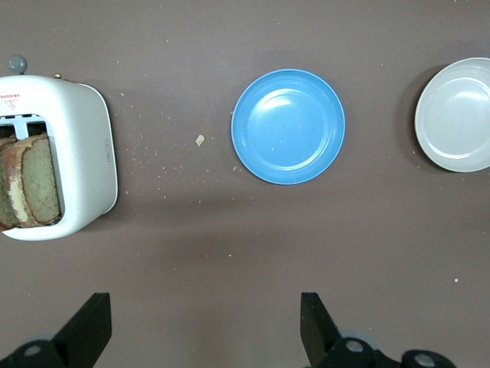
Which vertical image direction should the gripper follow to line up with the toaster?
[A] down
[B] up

B

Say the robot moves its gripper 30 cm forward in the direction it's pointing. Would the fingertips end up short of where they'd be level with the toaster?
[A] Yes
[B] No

B

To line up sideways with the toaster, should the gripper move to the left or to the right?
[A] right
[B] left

B

